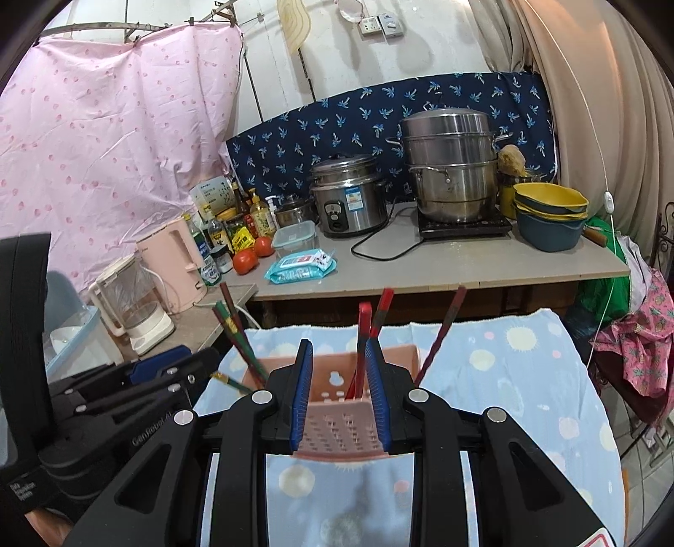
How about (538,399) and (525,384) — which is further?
(525,384)

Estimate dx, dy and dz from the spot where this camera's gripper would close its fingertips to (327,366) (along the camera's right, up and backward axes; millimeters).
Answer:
(-14, -56, -152)

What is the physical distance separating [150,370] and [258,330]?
0.459 m

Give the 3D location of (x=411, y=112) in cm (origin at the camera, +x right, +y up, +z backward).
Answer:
(28.0, 65.7, -81.9)

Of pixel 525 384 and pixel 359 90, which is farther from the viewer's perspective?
pixel 359 90

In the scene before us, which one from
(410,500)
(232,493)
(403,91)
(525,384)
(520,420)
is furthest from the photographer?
(403,91)

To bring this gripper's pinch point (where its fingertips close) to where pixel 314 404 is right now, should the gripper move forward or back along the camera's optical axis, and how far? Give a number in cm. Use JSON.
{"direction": "forward", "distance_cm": 9.0}

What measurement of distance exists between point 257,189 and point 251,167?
0.388ft

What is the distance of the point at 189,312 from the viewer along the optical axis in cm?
64.2

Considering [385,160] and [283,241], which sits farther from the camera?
[385,160]

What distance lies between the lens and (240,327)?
0.899 feet

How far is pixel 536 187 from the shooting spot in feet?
1.949

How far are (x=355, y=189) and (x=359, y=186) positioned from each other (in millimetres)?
18

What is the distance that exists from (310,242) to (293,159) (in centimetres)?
50.9

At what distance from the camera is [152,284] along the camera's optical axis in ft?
1.987

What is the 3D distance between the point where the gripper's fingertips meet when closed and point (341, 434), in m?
0.175

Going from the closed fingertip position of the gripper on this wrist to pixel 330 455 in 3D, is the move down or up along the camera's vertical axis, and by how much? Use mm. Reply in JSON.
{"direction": "down", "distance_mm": 183}

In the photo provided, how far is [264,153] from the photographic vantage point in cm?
107.3

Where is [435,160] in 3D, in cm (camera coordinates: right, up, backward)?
(26.0, 32.8, -61.1)

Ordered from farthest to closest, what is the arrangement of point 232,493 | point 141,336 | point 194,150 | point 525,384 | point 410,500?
point 194,150, point 141,336, point 525,384, point 410,500, point 232,493

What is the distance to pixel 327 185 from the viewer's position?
803 millimetres

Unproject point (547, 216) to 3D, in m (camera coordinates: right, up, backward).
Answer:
(0.510, 0.163, -0.470)

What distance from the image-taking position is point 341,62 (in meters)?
0.844

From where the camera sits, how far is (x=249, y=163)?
111.7 centimetres

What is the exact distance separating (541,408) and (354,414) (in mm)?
282

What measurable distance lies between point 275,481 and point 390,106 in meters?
1.139

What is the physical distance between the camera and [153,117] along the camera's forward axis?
68.0 centimetres
